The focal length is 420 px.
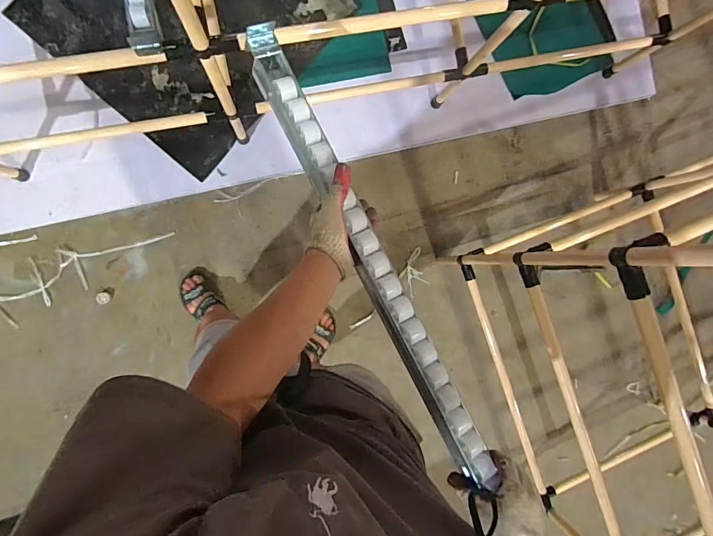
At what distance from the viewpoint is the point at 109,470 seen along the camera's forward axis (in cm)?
25.7

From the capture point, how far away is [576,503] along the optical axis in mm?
1375

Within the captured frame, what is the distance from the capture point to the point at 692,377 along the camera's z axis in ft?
4.925

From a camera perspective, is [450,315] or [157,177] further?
[450,315]

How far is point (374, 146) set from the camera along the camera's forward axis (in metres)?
1.432

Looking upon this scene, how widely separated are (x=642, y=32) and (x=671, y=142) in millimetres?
423

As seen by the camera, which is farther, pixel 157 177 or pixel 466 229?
pixel 466 229

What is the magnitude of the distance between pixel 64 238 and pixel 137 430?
132.4 cm

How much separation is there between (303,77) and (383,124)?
0.310 m

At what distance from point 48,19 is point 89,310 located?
0.896m

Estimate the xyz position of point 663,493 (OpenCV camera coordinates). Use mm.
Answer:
(1152, 844, 1580)

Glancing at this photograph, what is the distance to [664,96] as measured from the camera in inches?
63.52

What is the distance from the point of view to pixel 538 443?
5.125 ft

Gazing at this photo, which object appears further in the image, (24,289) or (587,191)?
(587,191)

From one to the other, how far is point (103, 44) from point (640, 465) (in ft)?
7.773

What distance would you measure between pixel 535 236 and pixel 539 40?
787 millimetres

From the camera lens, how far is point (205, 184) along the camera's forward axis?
1.365 meters

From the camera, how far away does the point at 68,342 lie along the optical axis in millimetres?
1361

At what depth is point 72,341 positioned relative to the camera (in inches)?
53.75

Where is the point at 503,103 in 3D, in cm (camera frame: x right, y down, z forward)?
(52.5, -58.6, 150.3)

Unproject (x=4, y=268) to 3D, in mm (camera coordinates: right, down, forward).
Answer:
(-1096, 1, 1312)
